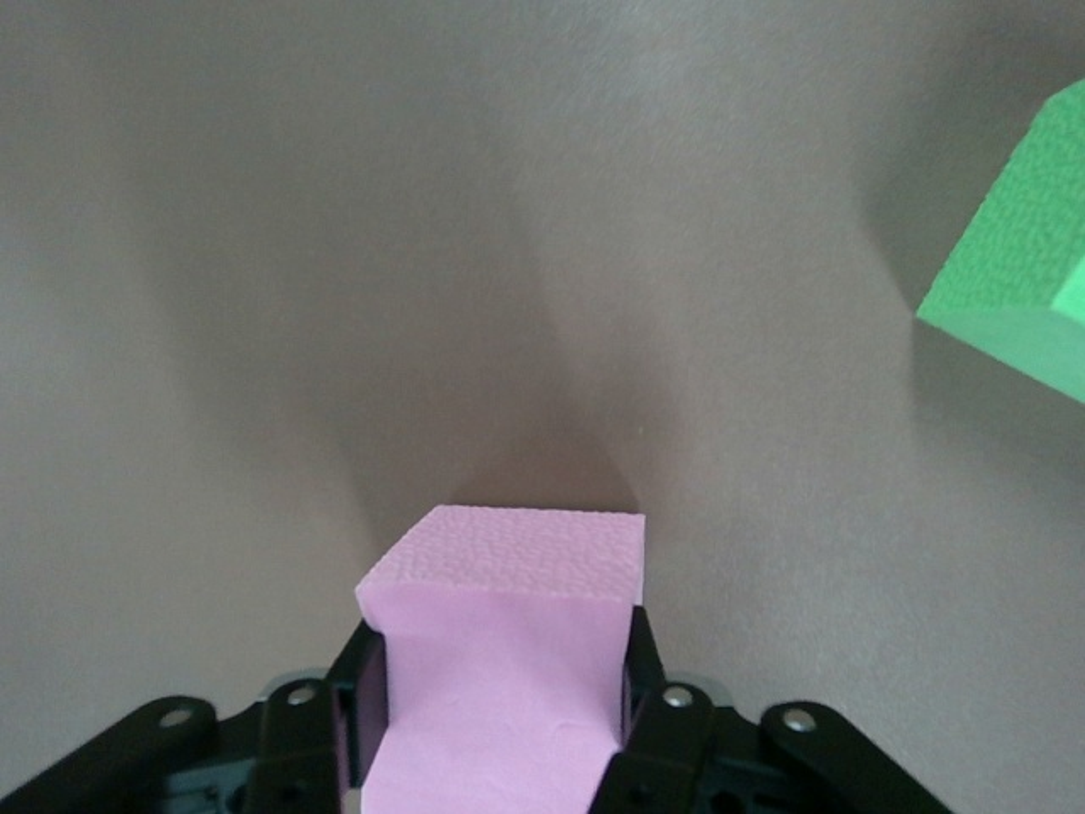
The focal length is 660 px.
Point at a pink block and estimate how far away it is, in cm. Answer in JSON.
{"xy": [499, 606], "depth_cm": 13.4}
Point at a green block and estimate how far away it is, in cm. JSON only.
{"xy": [1007, 292], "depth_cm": 13.3}
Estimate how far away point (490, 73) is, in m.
0.18
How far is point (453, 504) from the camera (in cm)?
19.4
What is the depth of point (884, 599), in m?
0.18
